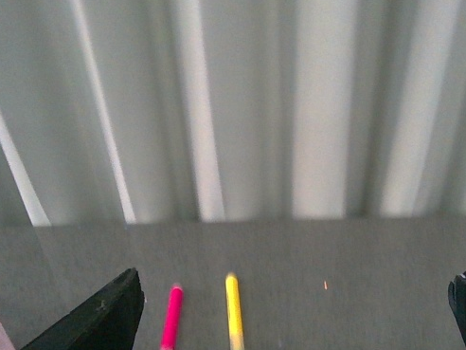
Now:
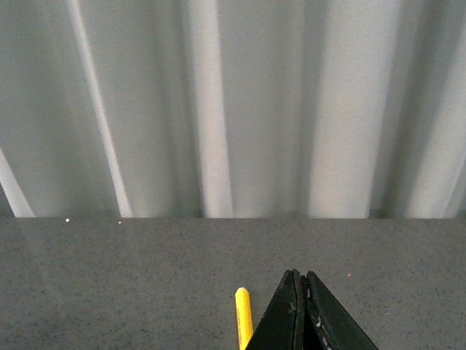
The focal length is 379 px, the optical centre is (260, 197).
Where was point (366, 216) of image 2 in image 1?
[343, 215]
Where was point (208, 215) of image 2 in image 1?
[203, 219]
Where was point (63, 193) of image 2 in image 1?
[75, 202]
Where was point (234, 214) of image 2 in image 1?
[226, 217]
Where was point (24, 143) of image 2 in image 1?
[41, 159]
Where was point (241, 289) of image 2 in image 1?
[230, 277]
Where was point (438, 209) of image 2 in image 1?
[407, 207]
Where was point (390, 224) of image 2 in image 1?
[365, 221]
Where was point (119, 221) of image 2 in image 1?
[125, 227]
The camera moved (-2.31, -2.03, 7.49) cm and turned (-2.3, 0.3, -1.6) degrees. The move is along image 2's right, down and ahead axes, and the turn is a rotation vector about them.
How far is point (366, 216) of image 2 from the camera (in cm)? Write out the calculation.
Match in image 1: (343, 215)
Lens distortion: small
With the camera's turn undone = (343, 215) rotated by (2.3, -0.3, 1.6) degrees = (341, 202)
Shift in x = 341 - 366 = -25 px
Pixels from centre = 341 - 260 = 81 px
Depth = (focal length × move right - pixels from centre × move ahead) / shift = (379 × (-2.31) - 81 × 7.49) / (-25) = (-875.49 - 606.69) / (-25) = -1482.18 / (-25) = 59.3 cm
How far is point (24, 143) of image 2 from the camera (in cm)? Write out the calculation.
Match in image 1: (41, 159)
Lens distortion: small
With the camera's turn undone = (41, 159) rotated by (2.3, -0.3, 1.6) degrees = (39, 137)
Shift in x = 39 - 24 = 15 px
Pixels from centre = 39 - 260 = -221 px
Depth = (focal length × move right - pixels from centre × move ahead) / shift = (379 × (-2.31) - (-221) × 7.49) / 15 = (-875.49 - (-1655.29)) / 15 = 779.8 / 15 = 52.0 cm
